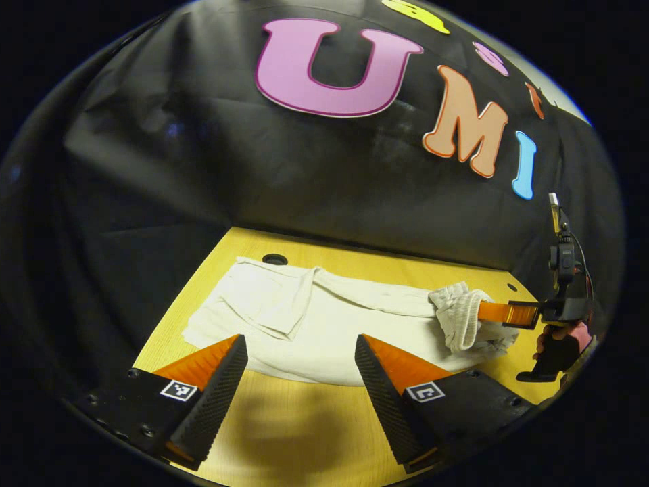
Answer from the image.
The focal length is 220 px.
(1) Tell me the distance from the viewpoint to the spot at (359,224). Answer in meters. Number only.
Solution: 0.527
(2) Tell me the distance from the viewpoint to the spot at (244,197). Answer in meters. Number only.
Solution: 0.455
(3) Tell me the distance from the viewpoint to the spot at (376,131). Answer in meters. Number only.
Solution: 0.376
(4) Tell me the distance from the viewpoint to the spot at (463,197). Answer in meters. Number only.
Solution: 0.491
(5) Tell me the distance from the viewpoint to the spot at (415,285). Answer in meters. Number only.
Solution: 0.489
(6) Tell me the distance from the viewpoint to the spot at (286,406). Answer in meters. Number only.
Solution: 0.183
